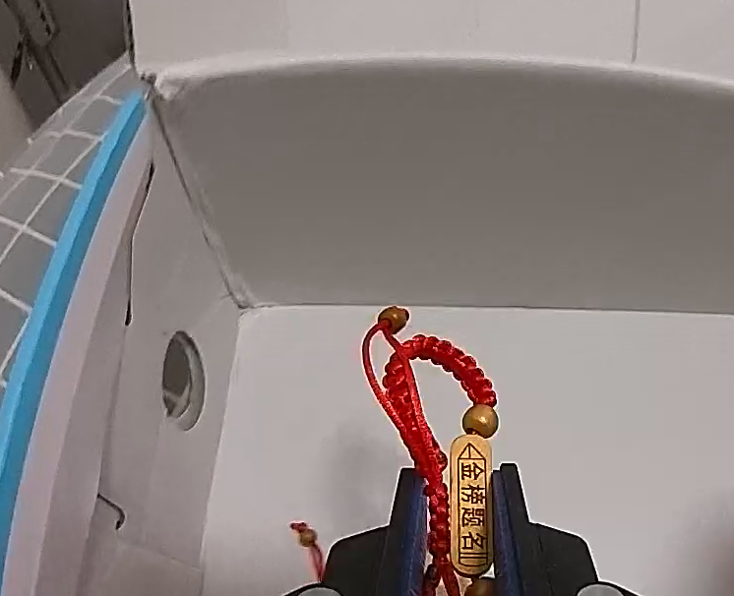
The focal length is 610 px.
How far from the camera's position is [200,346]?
0.22m

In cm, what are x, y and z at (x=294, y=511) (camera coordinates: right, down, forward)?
(-2.8, 7.7, 20.9)

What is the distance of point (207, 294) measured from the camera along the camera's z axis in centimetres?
22.5

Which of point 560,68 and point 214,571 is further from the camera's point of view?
point 214,571

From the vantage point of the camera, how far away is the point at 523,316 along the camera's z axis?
9.69 inches

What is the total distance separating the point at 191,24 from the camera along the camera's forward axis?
19.5cm

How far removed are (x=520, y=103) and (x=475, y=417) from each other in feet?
0.31

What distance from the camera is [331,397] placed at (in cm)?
23.4

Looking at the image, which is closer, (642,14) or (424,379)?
(424,379)

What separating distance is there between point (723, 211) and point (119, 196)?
0.646 feet

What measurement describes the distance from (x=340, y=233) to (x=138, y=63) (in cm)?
9.5

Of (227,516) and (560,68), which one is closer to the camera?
(560,68)

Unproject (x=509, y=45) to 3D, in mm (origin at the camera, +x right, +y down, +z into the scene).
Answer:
(85, -162, 355)

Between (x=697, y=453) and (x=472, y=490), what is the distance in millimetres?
145

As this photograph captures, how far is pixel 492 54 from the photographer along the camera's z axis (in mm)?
157

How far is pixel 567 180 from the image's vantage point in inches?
7.40

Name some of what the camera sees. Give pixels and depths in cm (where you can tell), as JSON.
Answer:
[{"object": "red braided cord bracelet", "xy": [436, 388]}, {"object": "open white cardboard box", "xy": [557, 163], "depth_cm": 18.3}, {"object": "gold engraved charm", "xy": [471, 512], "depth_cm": 10.6}]

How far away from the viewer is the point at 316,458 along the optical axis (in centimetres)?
22.0
